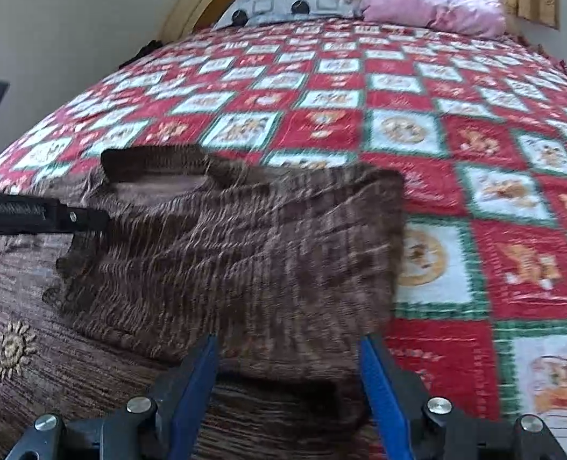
(1) Depth estimate for the pink pillow at (439, 6), please. Roughly is fine.
Solution: approx. 899 millimetres
(2) Give me the range from the camera to the spot at (359, 146). Roughly is fine.
Solution: approx. 319 millimetres
(3) What's the distance to the grey pillow at (293, 6) from the camera position? Roughly is fine.
Solution: approx. 1132 millimetres
(4) Can you tell how far the sweater at (229, 261) is from the camera? Roughly is fine.
Solution: approx. 204 millimetres
(5) Depth comparison between the spot at (261, 7) and the spot at (30, 180): which is farther?
Solution: the spot at (261, 7)
(6) I want to know how far the spot at (348, 340) is from the camera. Roughly is fine.
Solution: approx. 146 millimetres
(7) Is the spot at (281, 153) less than 710 millimetres away from where the picture was taken? (Y/N)
Solution: Y
